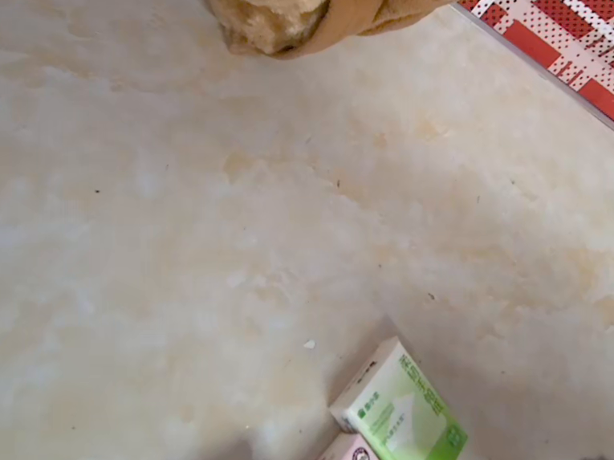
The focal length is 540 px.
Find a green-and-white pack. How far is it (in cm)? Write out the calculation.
Position in the image: (390, 407)
Edge pixels: (376, 453), (439, 395)
Span in pixels = √((439 - 376)² + (453 - 395)²) = 86 px
Actual span ≈ 5.0 cm
Depth = focal length × actual span / span in pixels = 540 × 5.0 / 86 = 31.4 cm
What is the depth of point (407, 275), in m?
0.38
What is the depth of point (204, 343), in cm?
29.1
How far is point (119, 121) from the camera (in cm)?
30.4
